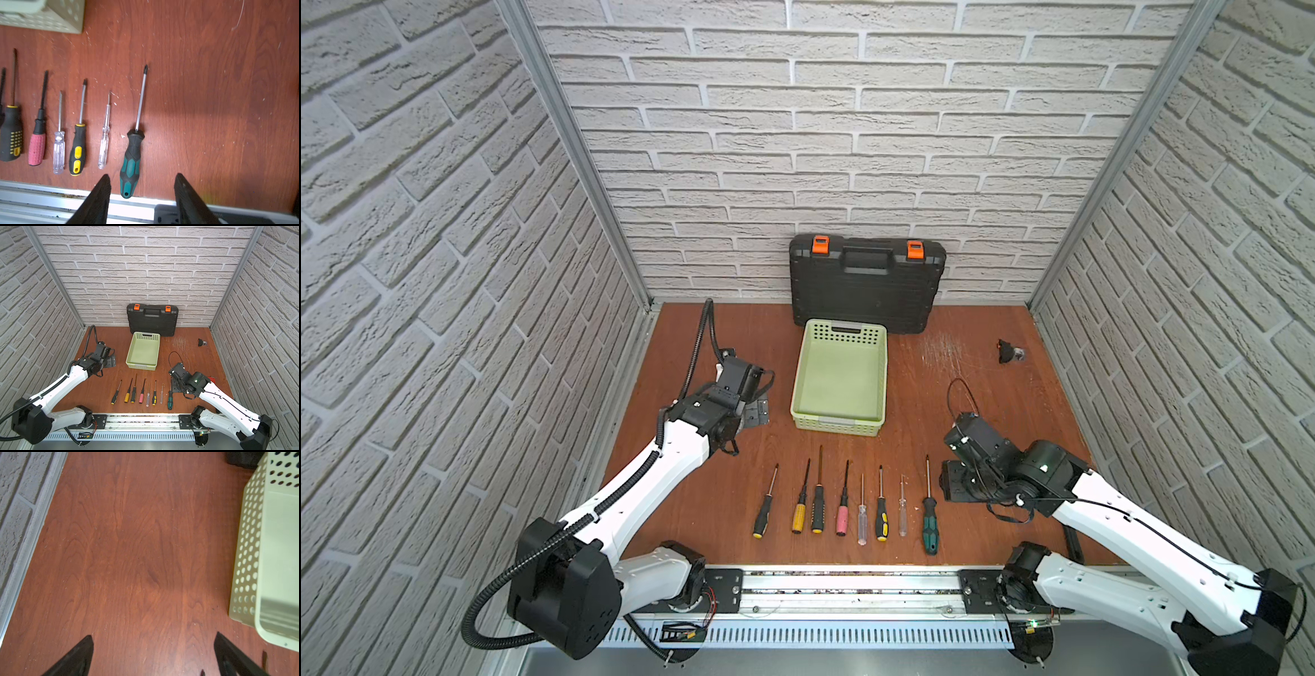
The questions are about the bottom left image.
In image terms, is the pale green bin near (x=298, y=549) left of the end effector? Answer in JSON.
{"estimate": false}

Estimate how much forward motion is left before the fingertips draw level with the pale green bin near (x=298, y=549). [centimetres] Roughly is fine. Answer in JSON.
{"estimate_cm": 17}

